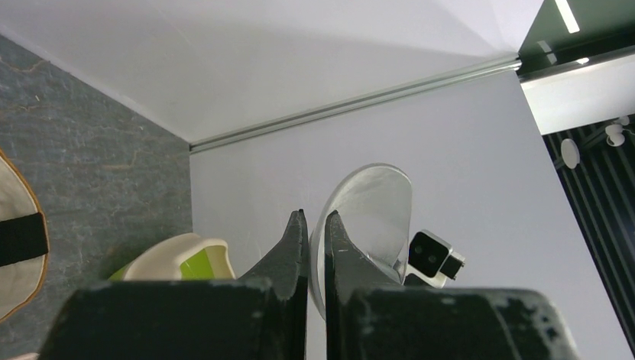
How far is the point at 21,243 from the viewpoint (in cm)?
24.5

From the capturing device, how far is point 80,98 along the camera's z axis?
0.645m

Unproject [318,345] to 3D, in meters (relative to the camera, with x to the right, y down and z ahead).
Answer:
(0.000, 0.051, 0.102)

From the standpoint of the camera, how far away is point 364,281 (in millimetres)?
77

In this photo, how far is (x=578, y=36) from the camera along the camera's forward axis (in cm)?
220.0

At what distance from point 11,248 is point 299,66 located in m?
0.626

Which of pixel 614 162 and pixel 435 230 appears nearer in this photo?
pixel 435 230

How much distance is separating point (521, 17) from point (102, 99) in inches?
36.25

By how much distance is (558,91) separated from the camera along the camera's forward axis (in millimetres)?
1533

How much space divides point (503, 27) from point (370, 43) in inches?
12.10

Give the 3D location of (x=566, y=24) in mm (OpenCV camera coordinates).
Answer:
(1686, -1051, 2183)

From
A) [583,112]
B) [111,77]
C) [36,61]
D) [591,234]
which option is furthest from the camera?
[591,234]

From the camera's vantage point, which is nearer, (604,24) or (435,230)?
(435,230)

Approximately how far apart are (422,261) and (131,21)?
60.5 cm

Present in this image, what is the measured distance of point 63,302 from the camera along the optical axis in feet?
1.730

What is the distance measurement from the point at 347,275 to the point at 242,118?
35.47 inches

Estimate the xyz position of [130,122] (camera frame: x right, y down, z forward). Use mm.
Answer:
(-433, -133, 764)

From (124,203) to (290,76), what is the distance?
1.513 feet

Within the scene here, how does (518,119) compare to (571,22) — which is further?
(571,22)

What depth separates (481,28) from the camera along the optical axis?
0.723 m

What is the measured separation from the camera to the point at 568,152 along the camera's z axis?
8.013 ft

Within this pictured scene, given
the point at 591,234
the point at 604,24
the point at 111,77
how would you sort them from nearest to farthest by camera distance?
the point at 111,77 → the point at 604,24 → the point at 591,234

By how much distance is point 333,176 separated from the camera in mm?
901
